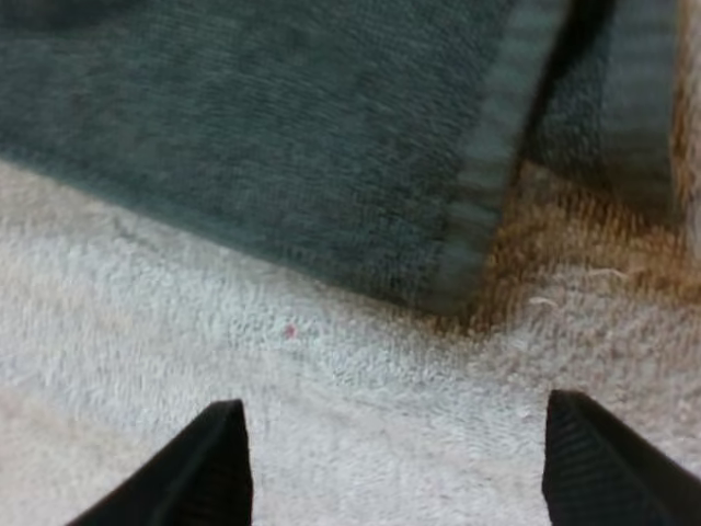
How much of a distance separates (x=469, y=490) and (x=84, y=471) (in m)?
0.130

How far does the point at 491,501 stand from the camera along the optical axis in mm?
181

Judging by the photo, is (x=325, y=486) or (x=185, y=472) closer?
(x=185, y=472)

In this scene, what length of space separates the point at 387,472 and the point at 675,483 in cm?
11.8

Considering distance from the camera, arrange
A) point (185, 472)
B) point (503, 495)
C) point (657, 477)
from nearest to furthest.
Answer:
1. point (657, 477)
2. point (185, 472)
3. point (503, 495)

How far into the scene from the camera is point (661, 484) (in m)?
0.080

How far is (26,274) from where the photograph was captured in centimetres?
22.3

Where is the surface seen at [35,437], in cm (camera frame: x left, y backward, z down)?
(11.1, -23.1, 5.7)

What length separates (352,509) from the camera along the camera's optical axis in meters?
0.194

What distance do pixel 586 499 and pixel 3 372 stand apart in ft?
0.671

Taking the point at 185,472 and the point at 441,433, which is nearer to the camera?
the point at 185,472

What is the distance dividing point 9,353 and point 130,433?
0.053 meters

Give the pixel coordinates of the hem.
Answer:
(477, 235)

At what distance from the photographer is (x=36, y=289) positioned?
223 millimetres

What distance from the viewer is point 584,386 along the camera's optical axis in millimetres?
172

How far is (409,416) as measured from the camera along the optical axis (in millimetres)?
187

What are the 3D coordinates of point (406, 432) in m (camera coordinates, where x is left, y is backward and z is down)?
(-0.013, -0.187, 0.045)

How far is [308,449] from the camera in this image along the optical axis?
19.6 centimetres
